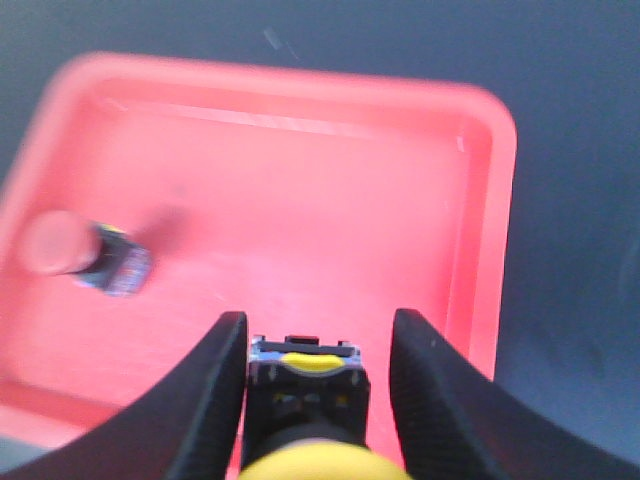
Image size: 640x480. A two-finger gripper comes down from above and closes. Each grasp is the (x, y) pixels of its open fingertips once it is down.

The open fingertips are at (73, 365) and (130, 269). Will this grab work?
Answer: No

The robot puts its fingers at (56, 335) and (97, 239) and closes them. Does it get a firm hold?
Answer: No

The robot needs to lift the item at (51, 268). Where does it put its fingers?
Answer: [[61, 300], [113, 210]]

